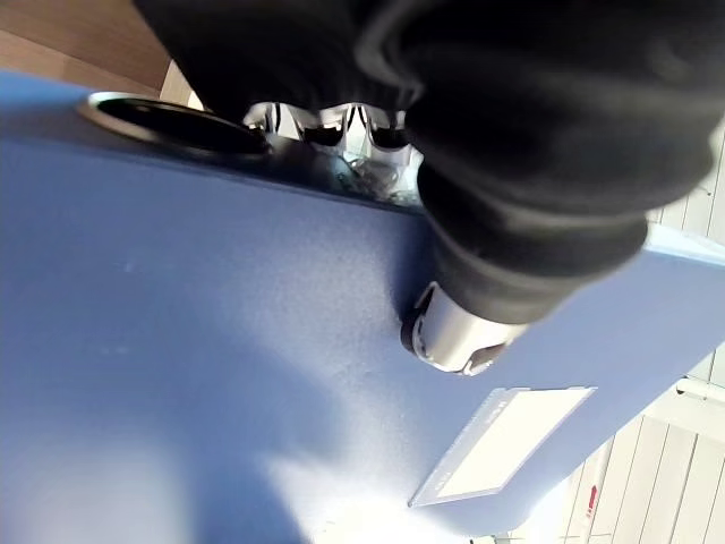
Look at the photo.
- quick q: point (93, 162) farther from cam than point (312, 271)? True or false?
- false
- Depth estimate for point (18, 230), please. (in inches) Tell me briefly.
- The camera is separated from point (18, 230) by 2.4in.
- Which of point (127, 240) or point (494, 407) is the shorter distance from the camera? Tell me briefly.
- Of point (494, 407) and point (127, 240), the one nearer the lens is point (127, 240).
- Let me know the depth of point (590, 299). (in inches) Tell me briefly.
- Relative to the camera, point (590, 299) sits at a depth of 4.9in.
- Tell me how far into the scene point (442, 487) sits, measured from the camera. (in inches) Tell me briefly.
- In camera coordinates, point (442, 487) has a depth of 7.2in.
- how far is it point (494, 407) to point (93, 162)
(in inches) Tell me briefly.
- Between point (494, 407) and point (93, 162), the distance is 6.1in.
